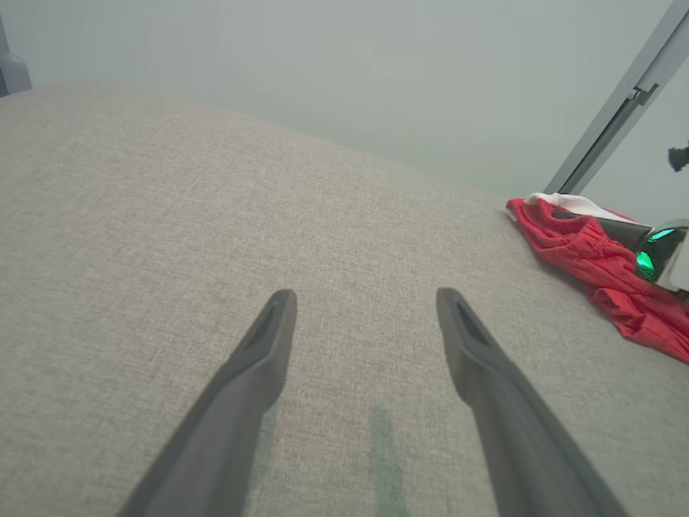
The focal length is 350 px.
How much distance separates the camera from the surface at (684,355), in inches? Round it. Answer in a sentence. The estimated depth of the surface at (684,355) from the camera is 8 in.
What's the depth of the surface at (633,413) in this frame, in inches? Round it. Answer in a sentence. Measured from the camera, the surface at (633,413) is 7 in away.
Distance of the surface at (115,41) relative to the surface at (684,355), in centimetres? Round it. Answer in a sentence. The distance separating the surface at (684,355) and the surface at (115,41) is roughly 81 cm.
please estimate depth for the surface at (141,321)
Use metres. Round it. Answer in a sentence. The surface at (141,321) sits 0.15 m from the camera.
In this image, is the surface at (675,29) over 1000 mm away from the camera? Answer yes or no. no
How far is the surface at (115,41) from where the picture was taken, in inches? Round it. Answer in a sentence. The distance between the lens and the surface at (115,41) is 23 in.
